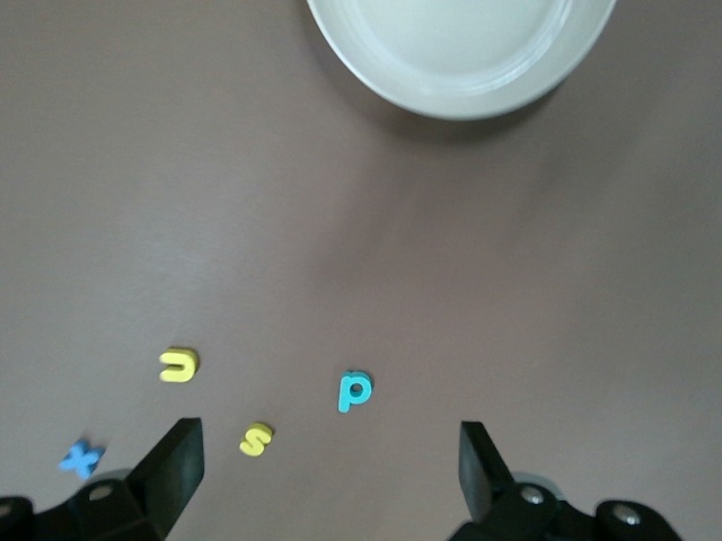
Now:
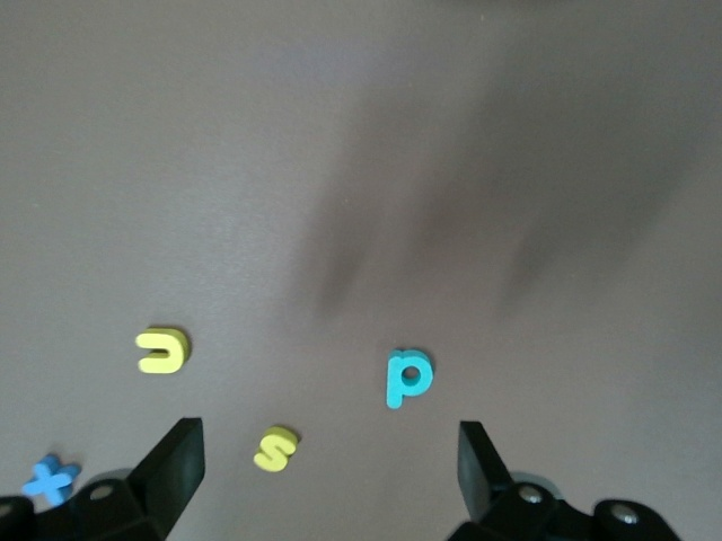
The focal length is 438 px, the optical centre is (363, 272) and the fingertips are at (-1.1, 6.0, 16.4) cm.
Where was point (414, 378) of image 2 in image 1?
[358, 391]
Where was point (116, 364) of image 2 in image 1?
[141, 374]
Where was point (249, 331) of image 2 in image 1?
[243, 353]
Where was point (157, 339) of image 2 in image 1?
[175, 357]
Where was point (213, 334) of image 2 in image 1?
[216, 354]
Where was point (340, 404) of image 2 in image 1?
[304, 407]
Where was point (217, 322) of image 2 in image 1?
[219, 346]
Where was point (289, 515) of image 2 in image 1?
[262, 489]
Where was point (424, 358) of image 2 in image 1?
[366, 378]
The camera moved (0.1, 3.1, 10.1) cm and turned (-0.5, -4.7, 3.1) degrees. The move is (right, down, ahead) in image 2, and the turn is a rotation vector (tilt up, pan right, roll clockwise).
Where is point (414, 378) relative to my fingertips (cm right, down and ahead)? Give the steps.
Same point in image 1: (358, 391)
Lens distortion: small
Corrected for the turn = (358, 391) rotated by (0.5, 4.7, -3.1) degrees = (400, 386)
Shift in x = 400 - 414 = -14 px
Pixels from centre = 400 - 363 = 37 px
Depth = (focal length × move right - pixels from centre × move ahead) / shift = (438 × 0.1 - 37 × 10.1) / (-14) = (43.8 - 373.7) / (-14) = -329.9 / (-14) = 23.6 cm
Right of the camera = (x - centre x) × depth / focal length = (414 - 363) × 23.6 / 438 = 2.7 cm
Down from the camera = (y - centre y) × depth / focal length = (378 - 272) × 23.6 / 438 = 5.7 cm
From the fingertips = (right, down, depth) - fingertips = (2.7, 5.7, 23.6) - (-1.1, 6.0, 16.4) = (3.8, -0.3, 7.2) cm
Would the fingertips close on that exact spot? no
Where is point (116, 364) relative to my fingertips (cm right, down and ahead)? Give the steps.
Same point in image 1: (141, 374)
Lens distortion: small
Corrected for the turn = (141, 374) rotated by (0.5, 4.7, -3.1) degrees = (190, 377)
Shift in x = 190 - 116 = 74 px
Pixels from centre = 190 - 363 = -173 px
Depth = (focal length × move right - pixels from centre × move ahead) / shift = (438 × 0.1 - (-173) × 10.1) / 74 = (43.8 - (-1747.3)) / 74 = 1791.1 / 74 = 24.2 cm
Right of the camera ≈ -13.8 cm
Down from the camera ≈ 5.2 cm
From the fingertips = (right, down, depth) - fingertips = (-13.8, 5.2, 24.2) - (-1.1, 6.0, 16.4) = (-12.7, -0.8, 7.8) cm
Would the fingertips close on that exact spot? no
